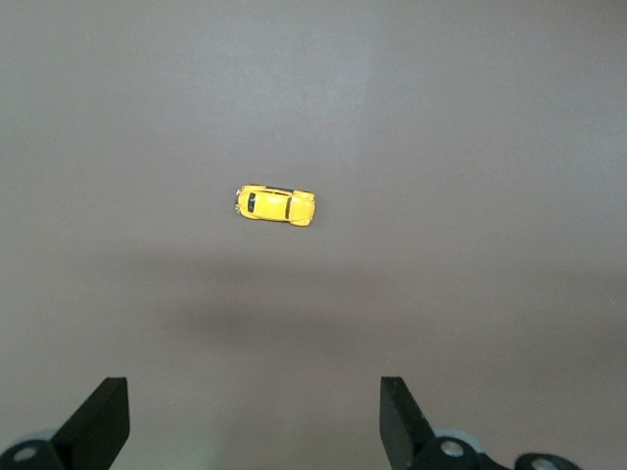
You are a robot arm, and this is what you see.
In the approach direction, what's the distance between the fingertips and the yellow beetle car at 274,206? Around 16.4 in to go.
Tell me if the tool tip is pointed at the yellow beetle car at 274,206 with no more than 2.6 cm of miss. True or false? False
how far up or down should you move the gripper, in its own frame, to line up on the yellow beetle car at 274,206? Move 1.9 in up.
